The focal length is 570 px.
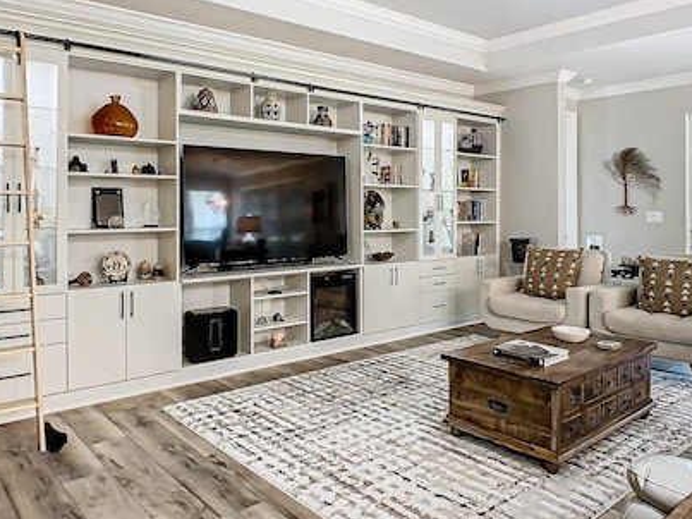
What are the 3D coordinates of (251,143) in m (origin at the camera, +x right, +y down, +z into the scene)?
(-0.81, -1.00, 4.83)

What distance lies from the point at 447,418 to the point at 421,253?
2684 mm

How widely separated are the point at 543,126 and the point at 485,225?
1.25 metres

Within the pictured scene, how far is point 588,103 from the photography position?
22.7ft

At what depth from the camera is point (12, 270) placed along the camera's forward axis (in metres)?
3.39

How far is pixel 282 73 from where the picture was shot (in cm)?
463

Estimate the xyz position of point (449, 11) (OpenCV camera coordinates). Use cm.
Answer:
(84, -205, 466)

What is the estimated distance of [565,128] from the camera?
6329mm

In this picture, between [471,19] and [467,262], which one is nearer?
[471,19]

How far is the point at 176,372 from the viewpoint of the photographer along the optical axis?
4.08m

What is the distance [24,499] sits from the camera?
8.25 feet

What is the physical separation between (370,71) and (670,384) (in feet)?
11.4

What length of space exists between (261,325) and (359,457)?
1.93 meters

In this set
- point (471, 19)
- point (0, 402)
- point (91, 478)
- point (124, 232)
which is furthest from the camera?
point (471, 19)

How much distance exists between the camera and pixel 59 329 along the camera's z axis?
3553 mm

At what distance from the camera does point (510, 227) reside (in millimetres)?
6527

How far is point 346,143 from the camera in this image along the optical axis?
17.4ft

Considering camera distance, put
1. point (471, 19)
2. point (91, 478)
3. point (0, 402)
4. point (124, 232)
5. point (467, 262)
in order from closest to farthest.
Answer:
point (91, 478)
point (0, 402)
point (124, 232)
point (471, 19)
point (467, 262)

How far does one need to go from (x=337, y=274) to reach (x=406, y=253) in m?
1.02

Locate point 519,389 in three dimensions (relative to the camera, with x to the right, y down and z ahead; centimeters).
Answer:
(85, 63, 296)

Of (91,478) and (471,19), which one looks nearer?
(91,478)

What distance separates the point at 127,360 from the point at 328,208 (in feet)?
7.01

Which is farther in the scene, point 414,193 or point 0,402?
point 414,193
